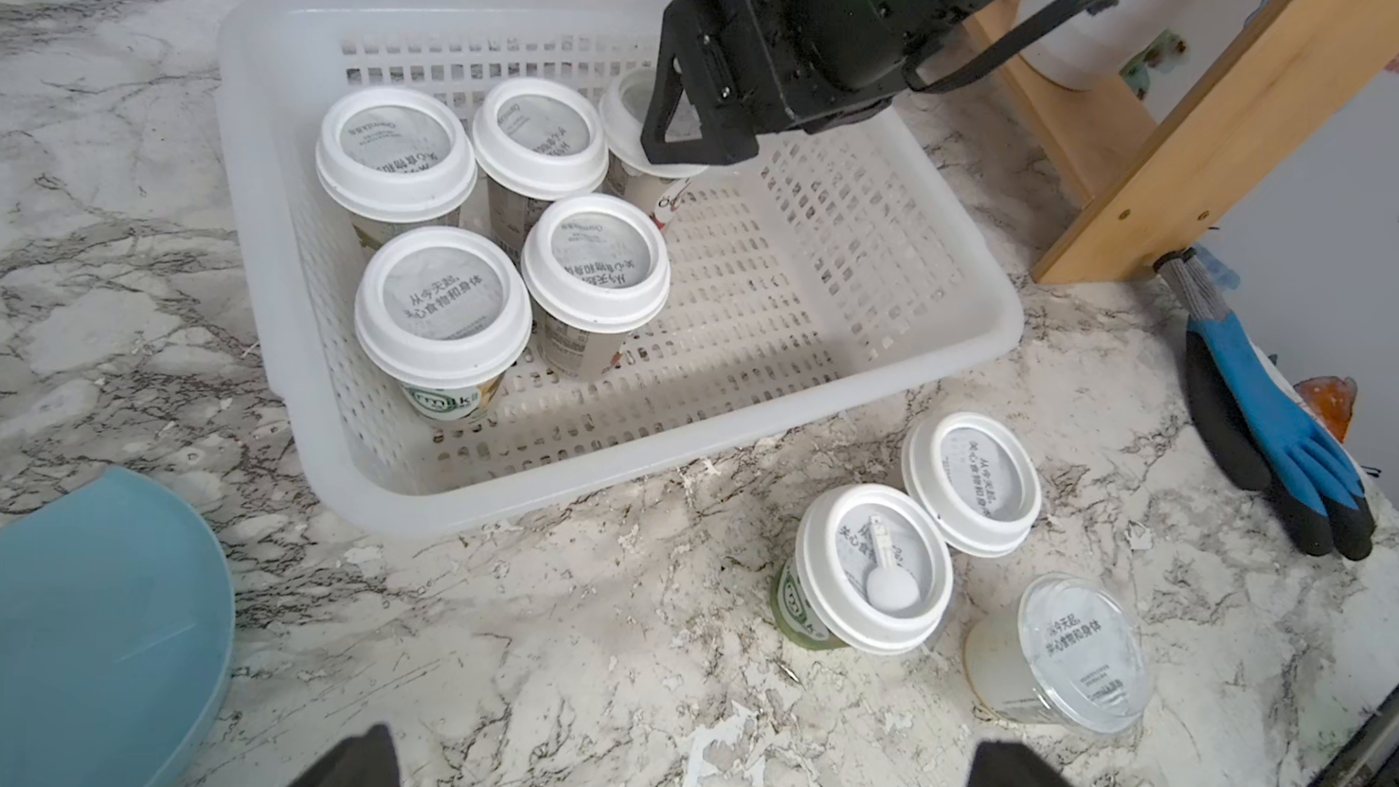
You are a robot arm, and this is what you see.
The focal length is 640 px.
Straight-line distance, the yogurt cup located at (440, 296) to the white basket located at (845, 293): 0.253 m.
